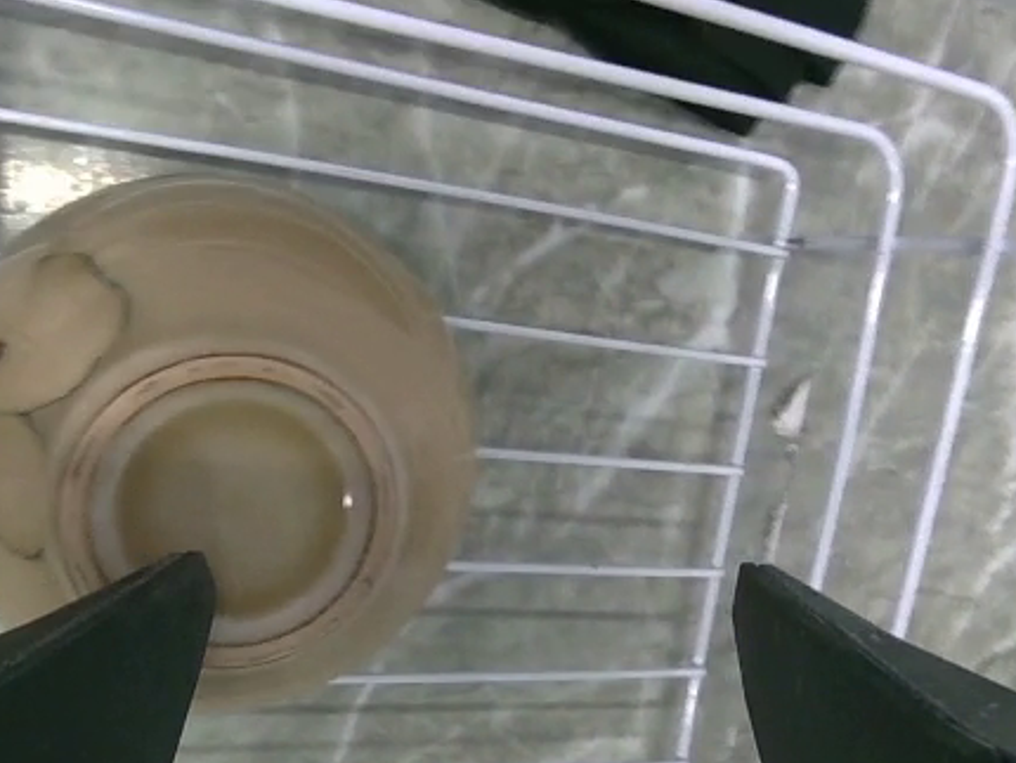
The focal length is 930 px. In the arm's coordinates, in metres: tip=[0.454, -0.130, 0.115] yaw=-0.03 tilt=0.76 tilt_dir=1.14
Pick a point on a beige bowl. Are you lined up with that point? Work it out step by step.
Beige bowl: at (190, 367)
Where the gripper would land if it went straight down: (352, 466)
Gap right in the image ≈ -0.040 m
Gap up in the image ≈ 0.034 m
Image right, in the arm's axes = (cos(yaw), sin(yaw)) = (cos(-0.03), sin(-0.03)) = (1.000, -0.030)
Image up, in the arm's axes = (-sin(yaw), cos(yaw)) = (0.030, 1.000)
Move = gap right · image right + gap up · image up = -0.040 · (1.000, -0.030) + 0.034 · (0.030, 1.000) = (-0.039, 0.035) m
Target = tip + move = (0.454, -0.130) + (-0.039, 0.035) = (0.415, -0.095) m
Length of the move = √((-0.039)² + 0.035²) = 0.052 m
Lined up (within 0.02 m)? 0.052 ≥ 0.02, so no
